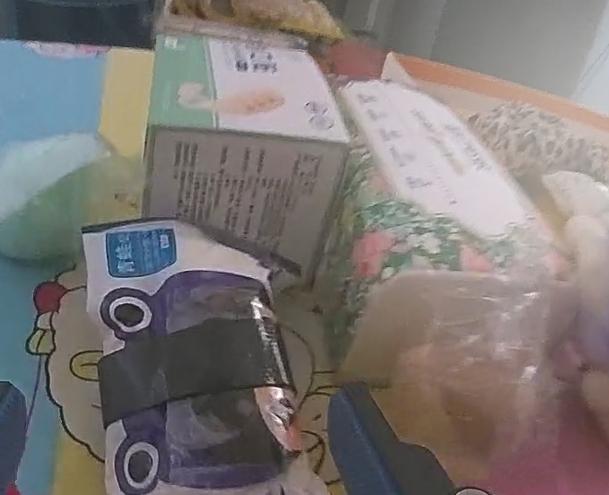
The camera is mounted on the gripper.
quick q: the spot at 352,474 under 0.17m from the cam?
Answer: yes
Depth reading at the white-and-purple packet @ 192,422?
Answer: 0.128m
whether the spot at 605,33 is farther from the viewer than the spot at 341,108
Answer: yes
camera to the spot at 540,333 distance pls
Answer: 0.151m
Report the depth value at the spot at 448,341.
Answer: 0.137m
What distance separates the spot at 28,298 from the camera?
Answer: 0.176m
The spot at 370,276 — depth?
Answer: 0.161m
